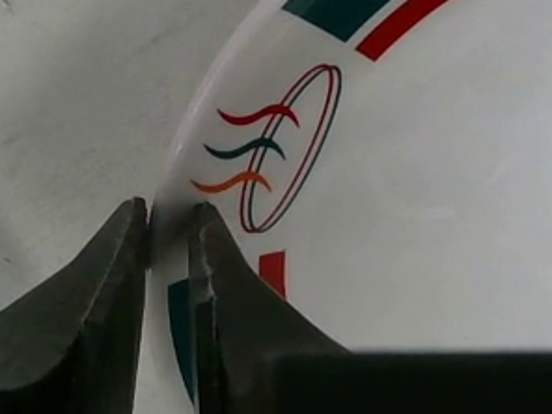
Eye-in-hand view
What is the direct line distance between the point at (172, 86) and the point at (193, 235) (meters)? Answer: Somewhere around 0.04 m.
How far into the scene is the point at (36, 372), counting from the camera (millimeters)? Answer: Approximately 65 mm.
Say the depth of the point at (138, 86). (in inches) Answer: The depth is 6 in.
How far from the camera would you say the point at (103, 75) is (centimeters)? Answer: About 15 cm.
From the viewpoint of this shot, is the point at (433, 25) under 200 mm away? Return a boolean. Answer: true
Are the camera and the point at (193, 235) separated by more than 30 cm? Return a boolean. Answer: false
